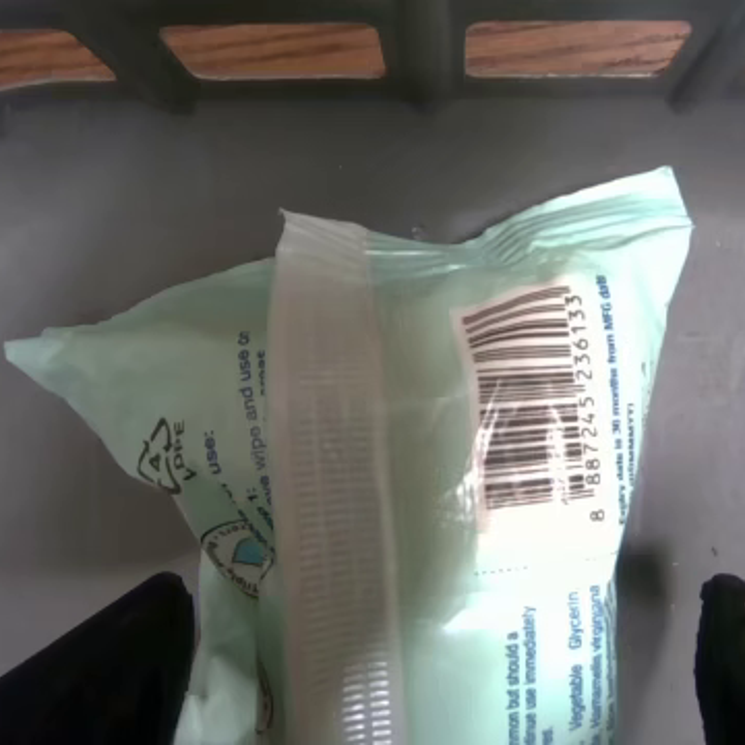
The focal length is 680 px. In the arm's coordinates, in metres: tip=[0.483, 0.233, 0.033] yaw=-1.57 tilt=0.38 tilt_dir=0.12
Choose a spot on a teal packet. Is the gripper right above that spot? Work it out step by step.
Teal packet: at (406, 524)
Spot straight below the gripper: (427, 612)
Gap right in the picture ≈ 0.000 m
Gap up in the picture ≈ 0.022 m
Picture right, in the arm's axes = (cos(yaw), sin(yaw)) = (cos(-1.57), sin(-1.57)) = (0.001, -1.000)
Picture up, in the arm's axes = (-sin(yaw), cos(yaw)) = (1.000, 0.001)
Move = gap right · picture right + gap up · picture up = 0.000 · (0.001, -1.000) + 0.022 · (1.000, 0.001) = (0.022, 0.000) m
Goal = tip + move = (0.483, 0.233) + (0.022, 0.000) = (0.505, 0.233) m
Length of the move = √(0.022² + 0.000²) = 0.022 m
Lined up (within 0.02 m)? 0.022 ≥ 0.02, so no
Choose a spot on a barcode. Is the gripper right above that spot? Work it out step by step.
Barcode: at (518, 330)
Spot straight below the gripper: (427, 612)
Gap right in the picture ≈ 0.010 m
Gap up in the picture ≈ 0.040 m
Picture right, in the arm's axes = (cos(yaw), sin(yaw)) = (cos(-1.57), sin(-1.57)) = (0.001, -1.000)
Picture up, in the arm's axes = (-sin(yaw), cos(yaw)) = (1.000, 0.001)
Move = gap right · picture right + gap up · picture up = 0.010 · (0.001, -1.000) + 0.040 · (1.000, 0.001) = (0.040, -0.010) m
Goal = tip + move = (0.483, 0.233) + (0.040, -0.010) = (0.523, 0.223) m
Length of the move = √(0.040² + (-0.010)²) = 0.041 m
Lined up (within 0.02 m)? 0.041 ≥ 0.02, so no
